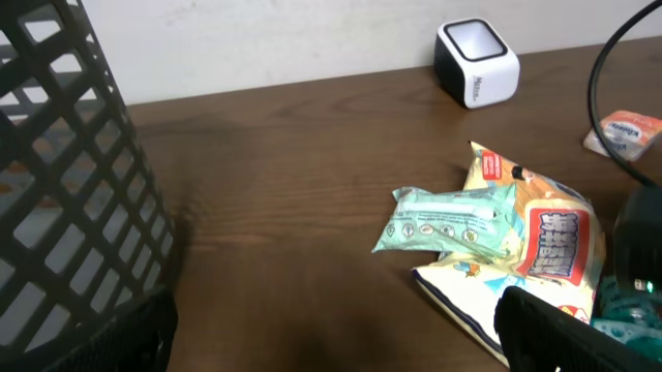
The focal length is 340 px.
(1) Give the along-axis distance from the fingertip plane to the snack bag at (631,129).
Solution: 28.8 cm
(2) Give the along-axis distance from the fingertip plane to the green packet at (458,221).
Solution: 17.0 cm
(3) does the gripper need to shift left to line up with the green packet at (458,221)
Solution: No
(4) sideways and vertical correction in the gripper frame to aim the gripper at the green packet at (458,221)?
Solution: Right by 10.6 cm, down by 7.9 cm
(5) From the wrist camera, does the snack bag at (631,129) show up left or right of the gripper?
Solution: Right
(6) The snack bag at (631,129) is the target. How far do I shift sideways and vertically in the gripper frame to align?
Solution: Right by 32.9 cm, down by 3.3 cm
